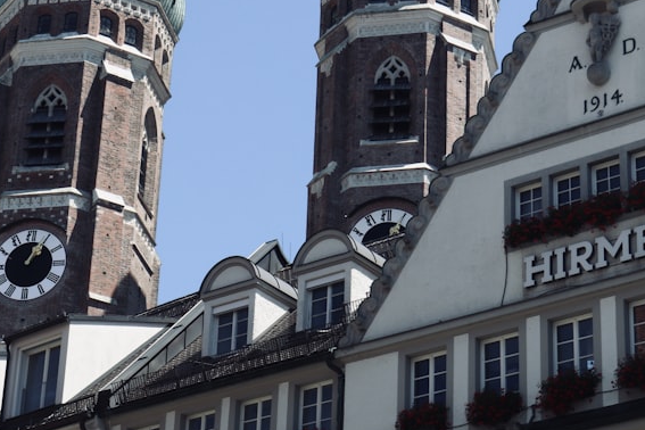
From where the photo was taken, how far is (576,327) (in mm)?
34399

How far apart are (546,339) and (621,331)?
1.48 m

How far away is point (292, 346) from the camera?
39.1 meters

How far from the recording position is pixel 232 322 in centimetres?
4170

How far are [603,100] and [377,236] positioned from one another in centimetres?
4046

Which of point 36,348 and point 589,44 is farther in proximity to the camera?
point 36,348

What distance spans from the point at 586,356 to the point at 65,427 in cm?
1174

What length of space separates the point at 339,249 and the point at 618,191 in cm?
740

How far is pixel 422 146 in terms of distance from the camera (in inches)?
3126

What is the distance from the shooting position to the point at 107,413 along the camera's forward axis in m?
40.2

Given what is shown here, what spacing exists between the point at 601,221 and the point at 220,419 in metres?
8.65

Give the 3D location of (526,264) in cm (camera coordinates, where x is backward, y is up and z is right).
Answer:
(-3550, -85, 351)

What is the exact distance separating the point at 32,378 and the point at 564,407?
572 inches

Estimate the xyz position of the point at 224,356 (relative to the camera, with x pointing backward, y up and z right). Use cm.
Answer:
(-4084, -281, -194)

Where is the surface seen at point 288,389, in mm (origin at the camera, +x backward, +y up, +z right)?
(-38015, -3225, -631)

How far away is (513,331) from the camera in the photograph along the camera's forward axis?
115 feet

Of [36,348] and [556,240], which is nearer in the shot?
[556,240]

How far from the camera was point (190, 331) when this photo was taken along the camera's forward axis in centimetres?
4388

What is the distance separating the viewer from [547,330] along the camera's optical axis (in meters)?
34.6

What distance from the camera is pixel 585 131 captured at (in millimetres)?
36011

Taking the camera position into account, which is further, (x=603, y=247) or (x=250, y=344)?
(x=250, y=344)
